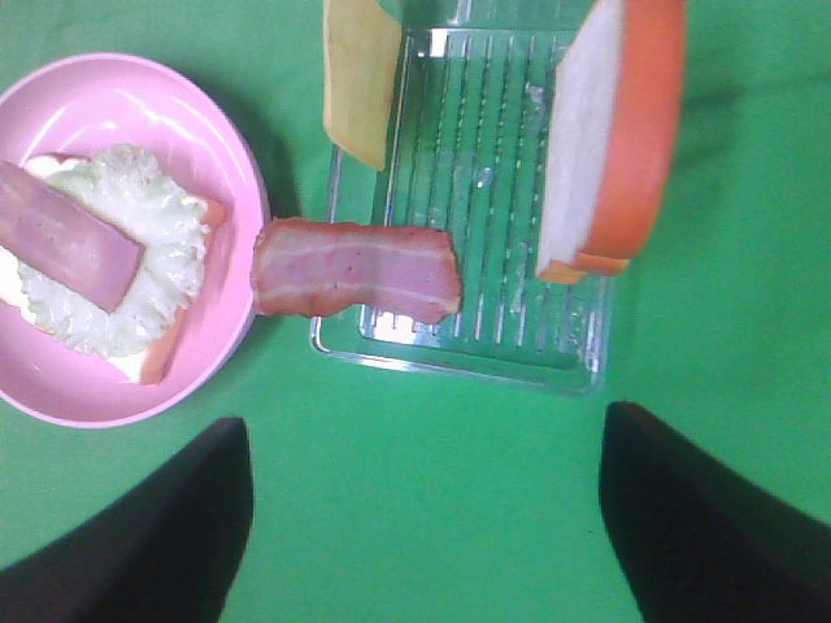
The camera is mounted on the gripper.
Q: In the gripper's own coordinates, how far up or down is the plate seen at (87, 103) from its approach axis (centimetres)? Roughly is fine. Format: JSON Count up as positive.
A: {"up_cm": 4}
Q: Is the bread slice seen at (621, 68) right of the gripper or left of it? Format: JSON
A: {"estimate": "right"}
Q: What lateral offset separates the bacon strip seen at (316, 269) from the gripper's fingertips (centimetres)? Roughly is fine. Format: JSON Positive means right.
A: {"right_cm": -4}
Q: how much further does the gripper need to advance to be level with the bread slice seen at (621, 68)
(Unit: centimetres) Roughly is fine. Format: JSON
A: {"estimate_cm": 10}
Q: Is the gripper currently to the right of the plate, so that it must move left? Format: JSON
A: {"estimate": true}
